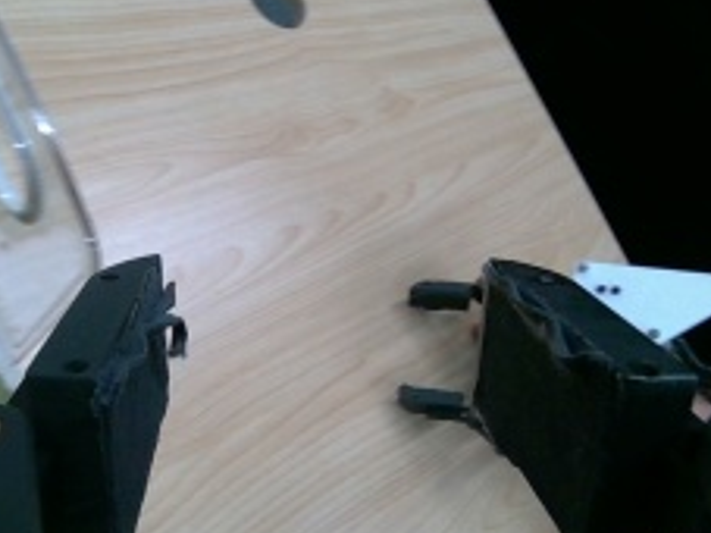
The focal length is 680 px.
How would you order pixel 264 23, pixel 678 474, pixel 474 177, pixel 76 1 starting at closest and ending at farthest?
1. pixel 678 474
2. pixel 76 1
3. pixel 264 23
4. pixel 474 177

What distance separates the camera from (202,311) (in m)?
0.376

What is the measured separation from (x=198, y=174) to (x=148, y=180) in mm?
34

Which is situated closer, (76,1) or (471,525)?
(76,1)

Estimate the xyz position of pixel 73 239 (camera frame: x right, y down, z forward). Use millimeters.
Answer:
(-89, -9, 206)

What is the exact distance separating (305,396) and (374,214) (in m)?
0.149

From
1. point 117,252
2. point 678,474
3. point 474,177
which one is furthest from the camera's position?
point 474,177

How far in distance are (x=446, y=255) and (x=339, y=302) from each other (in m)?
0.113

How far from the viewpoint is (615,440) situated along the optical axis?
0.077m

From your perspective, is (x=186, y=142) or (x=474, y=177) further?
(x=474, y=177)

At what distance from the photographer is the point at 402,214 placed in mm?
504

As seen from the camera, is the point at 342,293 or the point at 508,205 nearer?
the point at 342,293

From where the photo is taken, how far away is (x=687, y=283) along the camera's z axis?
360mm

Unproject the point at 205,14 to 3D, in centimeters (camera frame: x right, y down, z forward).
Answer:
(-10.2, -17.0, 45.6)

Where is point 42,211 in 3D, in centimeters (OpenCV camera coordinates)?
(-10.4, -1.8, 21.5)

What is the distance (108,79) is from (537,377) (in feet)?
1.201

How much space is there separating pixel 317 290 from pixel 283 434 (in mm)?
96

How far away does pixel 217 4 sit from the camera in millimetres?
466

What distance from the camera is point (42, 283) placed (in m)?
0.236

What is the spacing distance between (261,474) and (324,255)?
0.488 ft

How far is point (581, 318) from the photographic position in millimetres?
90

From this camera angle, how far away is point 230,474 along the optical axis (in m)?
0.353

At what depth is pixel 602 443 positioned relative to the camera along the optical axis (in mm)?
78
